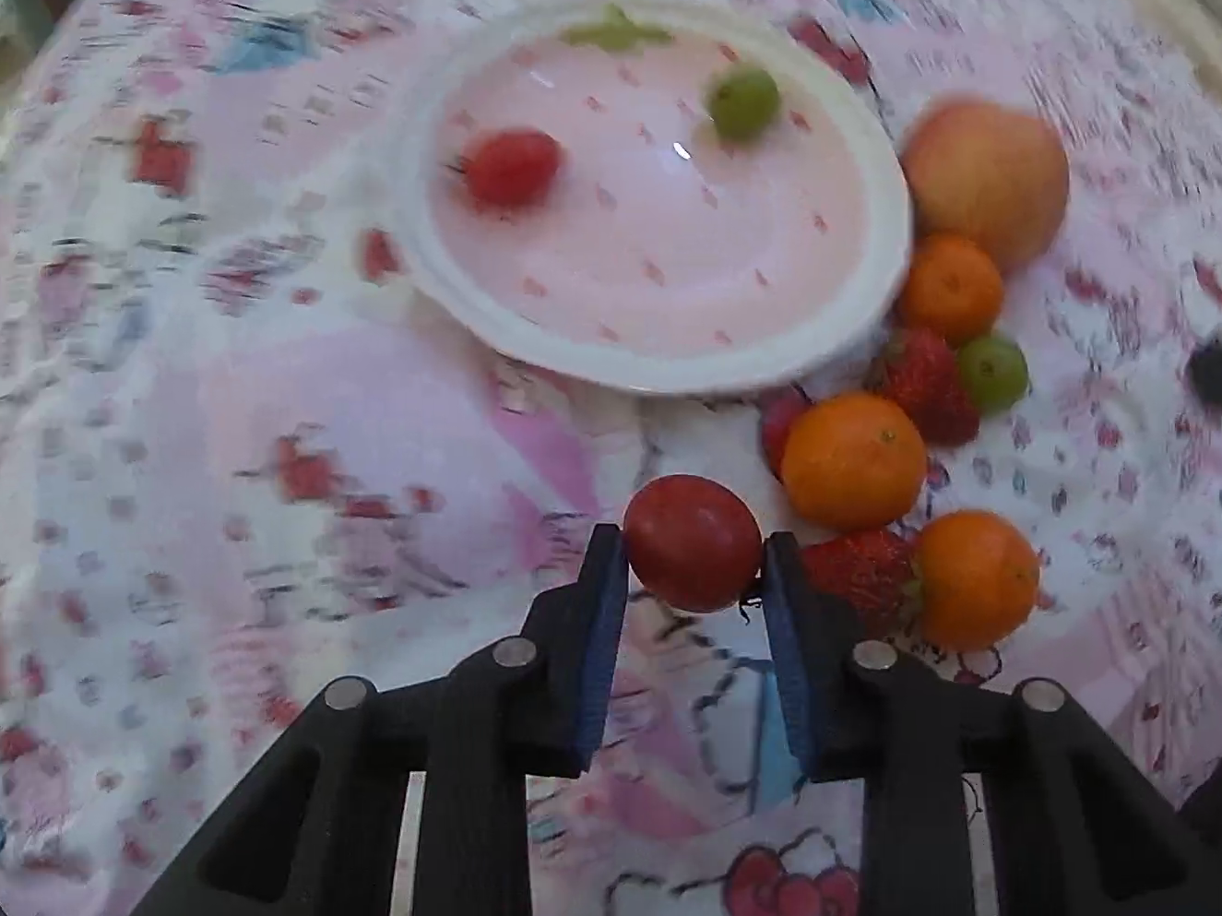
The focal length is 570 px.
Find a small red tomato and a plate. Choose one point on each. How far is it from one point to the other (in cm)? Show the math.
Small red tomato: pixel (690, 537), depth ≈ 11.5 cm
Plate: pixel (675, 262), depth ≈ 20.1 cm
Difference across the image ≈ 7.8 cm
Depth difference = 20.1 - 11.5 = 8.6 cm
Total distance = sqrt(difference across the image^2 + depth difference^2) = sqrt(7.8^2 + 8.6^2) = 11.6 cm
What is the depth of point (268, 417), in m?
0.132
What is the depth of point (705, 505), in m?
0.120
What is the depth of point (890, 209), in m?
0.204
